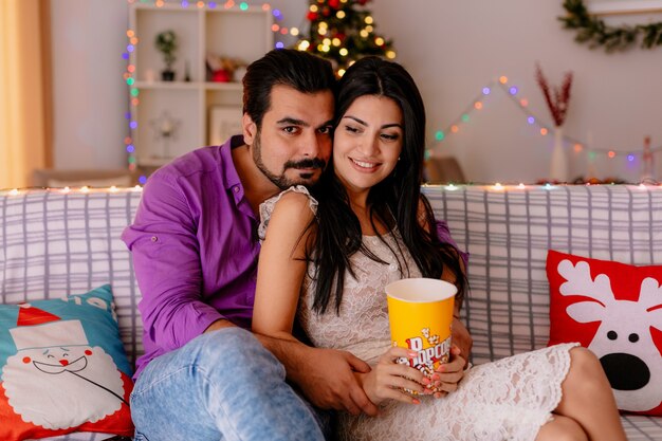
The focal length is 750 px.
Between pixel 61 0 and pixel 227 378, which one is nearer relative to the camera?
pixel 227 378

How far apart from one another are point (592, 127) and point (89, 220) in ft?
13.6

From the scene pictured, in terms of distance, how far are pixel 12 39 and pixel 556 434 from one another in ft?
12.2

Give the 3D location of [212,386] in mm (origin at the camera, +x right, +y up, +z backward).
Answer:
(-195, -272, -1228)

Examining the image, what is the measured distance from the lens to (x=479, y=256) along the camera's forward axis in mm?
1982

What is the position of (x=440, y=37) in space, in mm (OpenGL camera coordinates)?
(763, 1276, -5223)

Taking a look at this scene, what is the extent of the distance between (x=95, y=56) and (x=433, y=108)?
231 centimetres

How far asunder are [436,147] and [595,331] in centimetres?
354

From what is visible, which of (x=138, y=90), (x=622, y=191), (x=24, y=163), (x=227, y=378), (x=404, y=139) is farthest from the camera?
(x=138, y=90)

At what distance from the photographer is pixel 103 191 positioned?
193cm

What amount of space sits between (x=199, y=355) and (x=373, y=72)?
698mm

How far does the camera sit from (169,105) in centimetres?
502

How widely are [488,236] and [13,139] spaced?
9.88ft

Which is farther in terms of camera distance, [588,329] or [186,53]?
[186,53]

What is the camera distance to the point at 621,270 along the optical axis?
1.86 m

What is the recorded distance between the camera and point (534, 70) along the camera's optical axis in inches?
204

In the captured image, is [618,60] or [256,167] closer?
[256,167]

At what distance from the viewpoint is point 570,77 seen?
497 cm

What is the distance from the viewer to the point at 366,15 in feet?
14.9

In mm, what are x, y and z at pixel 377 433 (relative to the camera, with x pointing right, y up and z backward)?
(88, -408, -1436)

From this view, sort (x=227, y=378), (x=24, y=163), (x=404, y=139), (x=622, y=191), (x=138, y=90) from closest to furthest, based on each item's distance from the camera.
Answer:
1. (x=227, y=378)
2. (x=404, y=139)
3. (x=622, y=191)
4. (x=24, y=163)
5. (x=138, y=90)

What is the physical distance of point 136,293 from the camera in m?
1.86

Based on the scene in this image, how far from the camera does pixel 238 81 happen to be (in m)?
4.94
